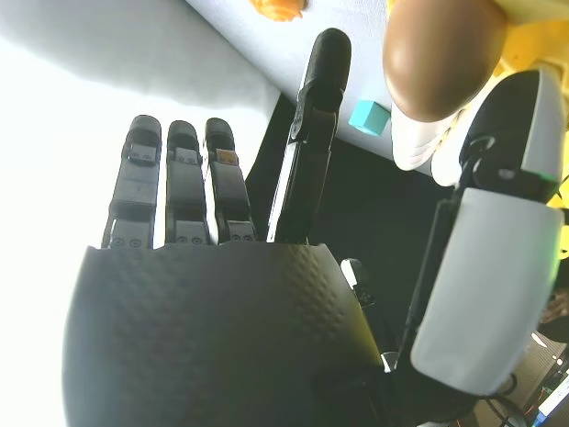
Input: I'd like the distance from the camera to the spot at [31, 161].
Output: 9.7 inches
Input: Where along the depth axis is the spot at [117, 148], counting from the camera?
Output: 11.7 inches
Input: At what distance from the camera does the spot at [104, 173] appear?
Output: 11.7 inches
Input: the spot at [387, 170] further than 20 inches from cam
Output: Yes
Input: Is the spot at [360, 116] further away from the camera than the spot at [248, 16]?
Output: Yes
Input: Could you tell me how far apart the spot at [117, 148] and the spot at [248, 16] really are?
Output: 7.1 inches
Input: If I'm looking through this camera, how far away is the spot at [253, 84]?
Output: 16.0 inches
